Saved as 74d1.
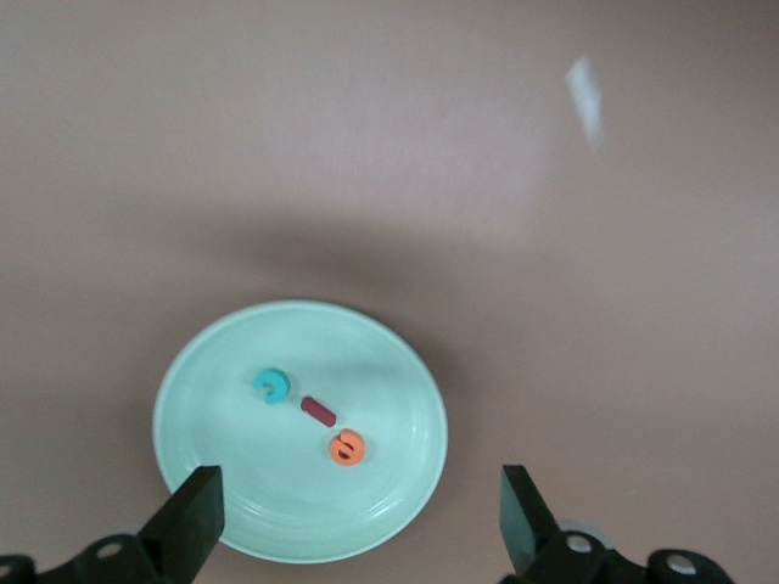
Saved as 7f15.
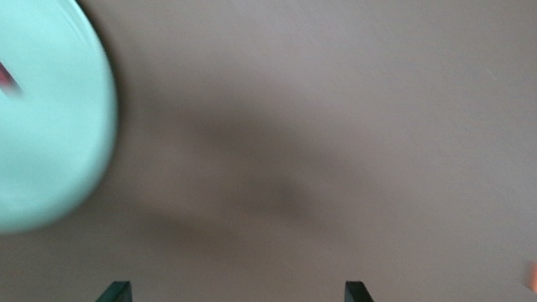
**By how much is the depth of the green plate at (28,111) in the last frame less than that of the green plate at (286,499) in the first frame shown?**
9.9 cm

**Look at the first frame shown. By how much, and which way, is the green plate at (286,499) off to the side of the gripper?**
Left by 7.1 cm

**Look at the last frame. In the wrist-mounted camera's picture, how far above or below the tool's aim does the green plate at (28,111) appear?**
Up by 8.3 cm

